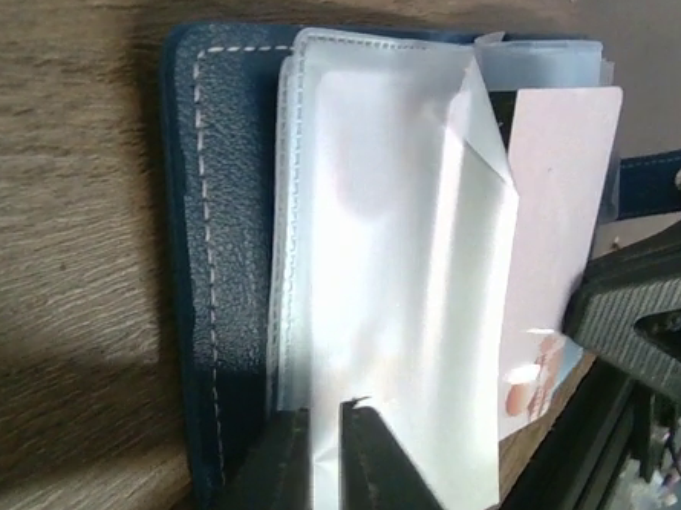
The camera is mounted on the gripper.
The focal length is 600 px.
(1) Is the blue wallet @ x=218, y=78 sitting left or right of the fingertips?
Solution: Going by the photo, left.
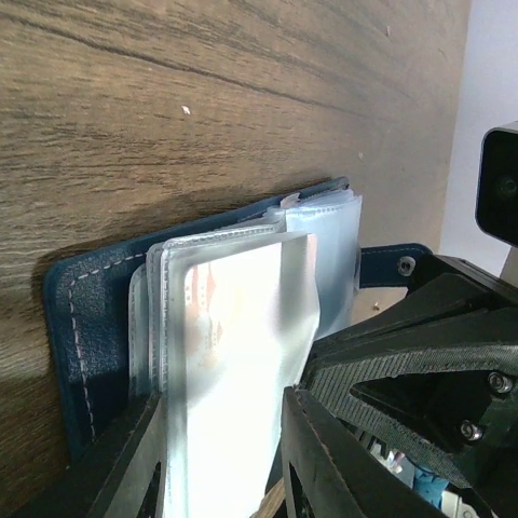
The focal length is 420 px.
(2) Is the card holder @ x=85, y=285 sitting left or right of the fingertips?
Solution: Going by the photo, left.
